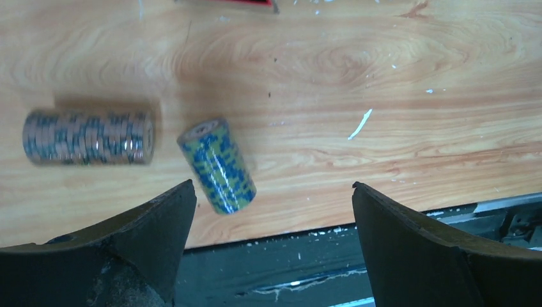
From the green-blue roll at (218, 167), how far is the brown roll at (89, 137)? Roughly is fine.

approx. 8cm

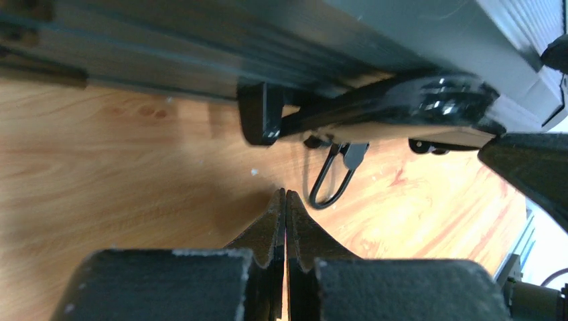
From the point at (554, 153), how far is the handle at (402, 107)? Roughly is fine.

approx. 6cm

